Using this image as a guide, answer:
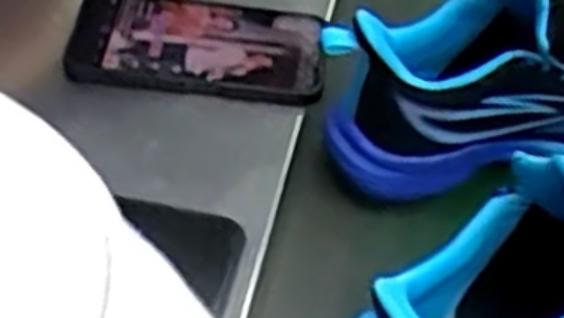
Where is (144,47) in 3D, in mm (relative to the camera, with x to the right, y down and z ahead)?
(-91, -75, 713)

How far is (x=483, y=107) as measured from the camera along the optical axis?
2.046 ft

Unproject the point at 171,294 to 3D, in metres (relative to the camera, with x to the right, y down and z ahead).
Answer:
(-0.028, 0.034, 0.270)

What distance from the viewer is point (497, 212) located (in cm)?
53.4

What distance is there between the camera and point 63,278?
9.63 inches

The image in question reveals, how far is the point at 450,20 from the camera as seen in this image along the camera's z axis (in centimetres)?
66.5

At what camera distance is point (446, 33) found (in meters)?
0.672

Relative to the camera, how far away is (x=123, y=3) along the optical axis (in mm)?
732

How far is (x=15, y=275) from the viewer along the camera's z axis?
9.40 inches

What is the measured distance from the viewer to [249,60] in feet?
2.316

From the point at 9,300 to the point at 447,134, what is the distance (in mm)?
430

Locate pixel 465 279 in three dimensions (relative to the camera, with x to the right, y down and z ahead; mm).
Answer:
(100, 65, 564)

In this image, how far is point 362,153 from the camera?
0.648 m
